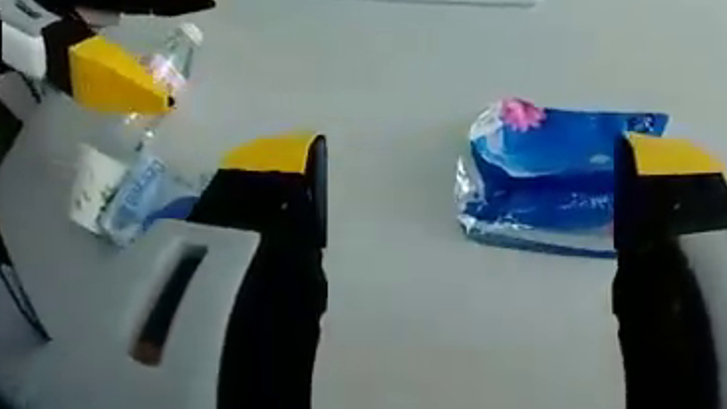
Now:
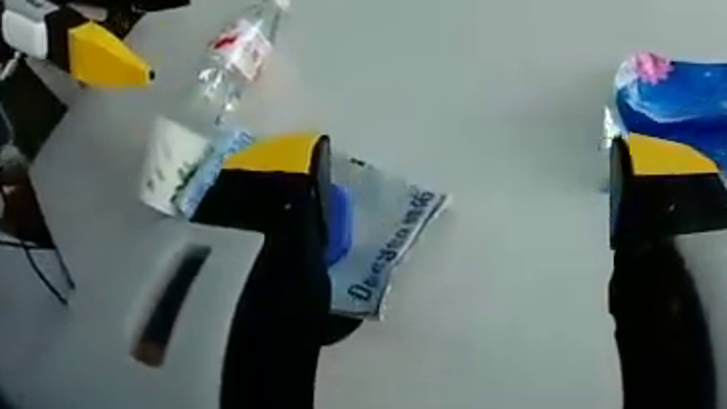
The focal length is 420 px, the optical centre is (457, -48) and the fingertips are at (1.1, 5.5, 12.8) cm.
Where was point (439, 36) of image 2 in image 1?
[329, 75]
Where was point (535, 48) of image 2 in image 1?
[413, 90]
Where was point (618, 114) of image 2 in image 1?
[474, 165]
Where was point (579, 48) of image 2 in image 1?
[454, 92]
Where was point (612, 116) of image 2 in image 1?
[466, 167]
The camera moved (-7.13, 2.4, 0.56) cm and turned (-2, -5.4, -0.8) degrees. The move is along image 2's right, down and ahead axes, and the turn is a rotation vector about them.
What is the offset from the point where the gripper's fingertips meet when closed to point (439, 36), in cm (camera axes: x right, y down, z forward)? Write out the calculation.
In image 1: (329, 75)
Lens distortion: too large to triangulate
Estimated depth ≈ 38.2 cm
Right of the camera ≈ -1.6 cm
Down from the camera ≈ 7.8 cm
From the fingertips = (right, down, depth) - fingertips = (-1.6, 7.8, 38.2) - (1.1, 5.5, 12.8) = (-2.7, 2.3, 25.4) cm
If I closed now, would that point be between the fingertips? no
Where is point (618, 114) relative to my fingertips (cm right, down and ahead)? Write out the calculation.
In image 1: (474, 165)
Lens distortion: too large to triangulate
Estimated depth ≈ 24.4 cm
Right of the camera ≈ 10.5 cm
Down from the camera ≈ 10.5 cm
From the fingertips = (right, down, depth) - fingertips = (10.5, 10.5, 24.4) - (1.1, 5.5, 12.8) = (9.4, 5.0, 11.6) cm
If I closed now, would that point be between the fingertips? no
